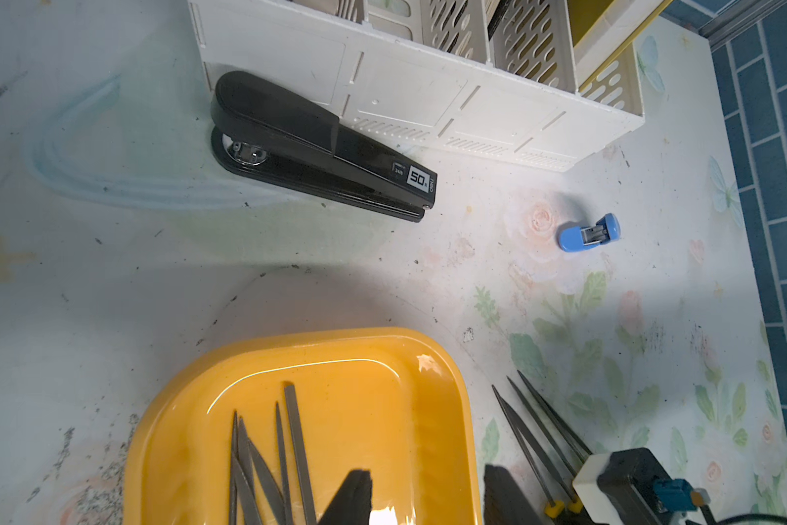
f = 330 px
hand lateral shift for the small blue staple remover: 159 millimetres right
the black stapler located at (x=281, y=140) relative offset (hand frame): 84 millimetres left, 70 millimetres up, 142 millimetres forward
lens-to-small blue staple remover distance: 343 millimetres
